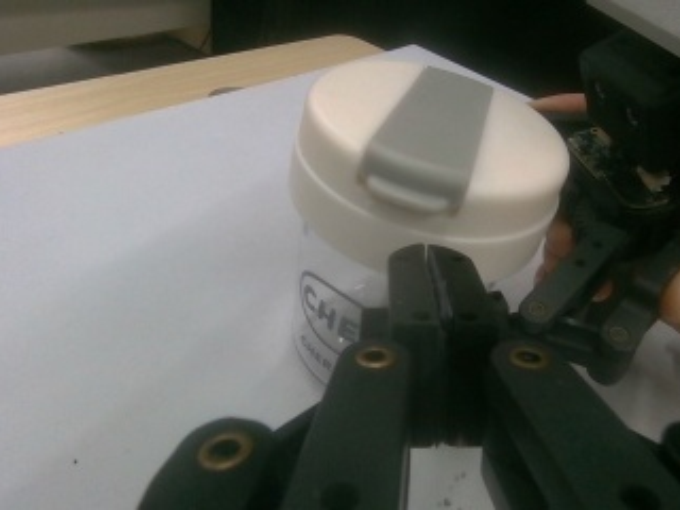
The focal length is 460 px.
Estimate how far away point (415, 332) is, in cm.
7.9
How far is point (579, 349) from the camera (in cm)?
12.6
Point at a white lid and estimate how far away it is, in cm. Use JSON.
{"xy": [430, 160], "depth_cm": 11.0}
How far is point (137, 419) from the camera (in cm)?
16.7
